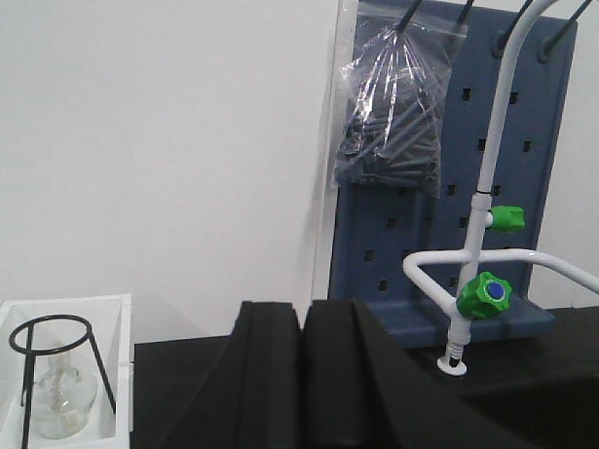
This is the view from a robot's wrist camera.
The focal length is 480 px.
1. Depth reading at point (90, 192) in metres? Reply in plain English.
It's roughly 0.68m from the lens.
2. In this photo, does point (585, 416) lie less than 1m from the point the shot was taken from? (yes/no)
yes
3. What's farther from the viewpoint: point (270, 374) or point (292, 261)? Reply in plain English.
The farther one is point (292, 261).
